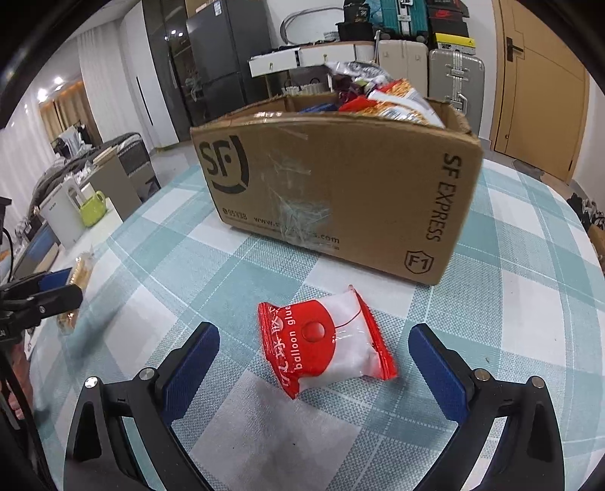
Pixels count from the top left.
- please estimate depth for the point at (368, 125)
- Around 8.9 centimetres
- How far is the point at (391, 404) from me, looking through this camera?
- Around 10.5 centimetres
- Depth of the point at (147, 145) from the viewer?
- Around 242.1 centimetres
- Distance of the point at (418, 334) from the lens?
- Around 10.0 centimetres
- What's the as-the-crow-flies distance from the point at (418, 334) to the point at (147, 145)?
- Around 379.5 centimetres
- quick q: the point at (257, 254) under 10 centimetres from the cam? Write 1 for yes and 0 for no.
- 0
